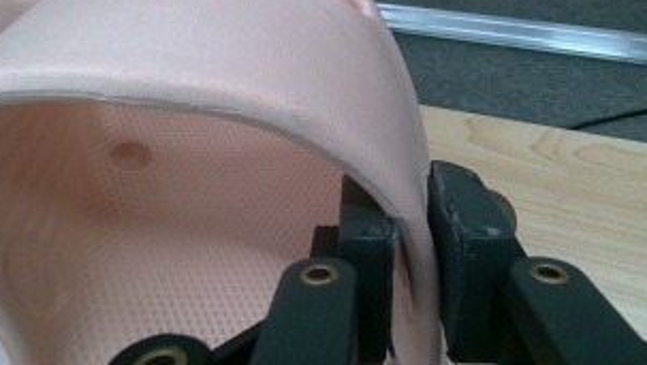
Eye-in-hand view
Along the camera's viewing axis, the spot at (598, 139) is 31.6 centimetres out.
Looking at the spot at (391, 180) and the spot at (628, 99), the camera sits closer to the spot at (391, 180).
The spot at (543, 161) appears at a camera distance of 32.1 centimetres.
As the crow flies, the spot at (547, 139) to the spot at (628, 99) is 85.0 centimetres.
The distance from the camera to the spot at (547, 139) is 32.7 centimetres.
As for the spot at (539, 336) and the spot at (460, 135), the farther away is the spot at (460, 135).
